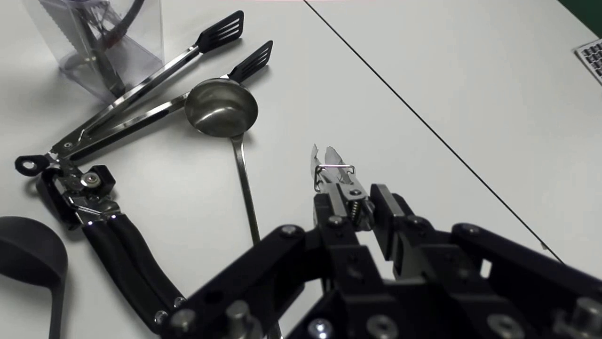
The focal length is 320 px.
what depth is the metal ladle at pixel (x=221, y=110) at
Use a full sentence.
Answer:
The metal ladle at pixel (x=221, y=110) has a depth from the camera of 41.2 cm.
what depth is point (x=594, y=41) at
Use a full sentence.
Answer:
Point (x=594, y=41) has a depth from the camera of 86.4 cm.
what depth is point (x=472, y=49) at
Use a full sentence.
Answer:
Point (x=472, y=49) has a depth from the camera of 68.6 cm.
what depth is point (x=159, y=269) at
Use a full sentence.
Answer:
Point (x=159, y=269) has a depth from the camera of 34.1 cm.
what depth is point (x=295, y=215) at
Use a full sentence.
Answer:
Point (x=295, y=215) has a depth from the camera of 42.1 cm.
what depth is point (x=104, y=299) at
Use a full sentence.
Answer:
Point (x=104, y=299) has a depth from the camera of 32.5 cm.
